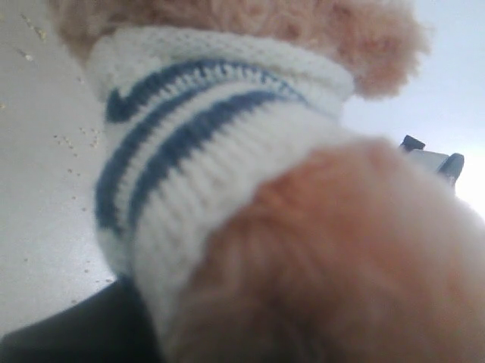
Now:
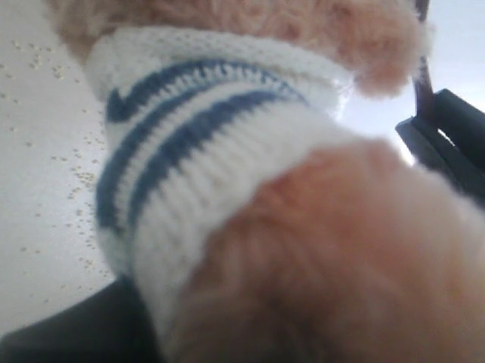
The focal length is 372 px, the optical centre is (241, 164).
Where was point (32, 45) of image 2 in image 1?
[94, 130]
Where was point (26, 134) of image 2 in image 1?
[83, 201]
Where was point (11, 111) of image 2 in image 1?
[74, 183]
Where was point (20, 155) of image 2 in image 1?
[78, 219]
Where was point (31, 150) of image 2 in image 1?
[85, 214]
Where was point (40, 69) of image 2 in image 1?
[97, 148]
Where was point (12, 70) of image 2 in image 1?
[78, 150]
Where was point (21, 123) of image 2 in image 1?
[80, 192]
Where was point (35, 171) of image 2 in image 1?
[87, 232]
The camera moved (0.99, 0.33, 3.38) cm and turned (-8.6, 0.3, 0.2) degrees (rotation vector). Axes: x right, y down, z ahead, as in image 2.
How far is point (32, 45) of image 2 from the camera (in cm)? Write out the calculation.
Match in image 1: (94, 130)
Lens distortion: small
Corrected for the turn = (94, 130) rotated by (8.6, -0.3, -0.2) degrees = (88, 73)
Parallax in x = 88 - 32 = 56 px
Pixels from centre = 88 - 241 = -153 px
Depth = (focal length * move right - pixels from centre * move ahead) / parallax = (372 * 0.99 - (-153) * 3.38) / 56 = (368.28 - (-517.14)) / 56 = 885.42 / 56 = 15.8 cm
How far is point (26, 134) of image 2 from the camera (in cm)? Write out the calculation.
Match in image 1: (83, 201)
Lens distortion: small
Corrected for the turn = (83, 201) rotated by (8.6, -0.3, -0.2) degrees = (81, 146)
Parallax in x = 81 - 26 = 55 px
Pixels from centre = 81 - 241 = -160 px
Depth = (focal length * move right - pixels from centre * move ahead) / parallax = (372 * 0.99 - (-160) * 3.38) / 55 = (368.28 - (-540.8)) / 55 = 909.08 / 55 = 16.5 cm
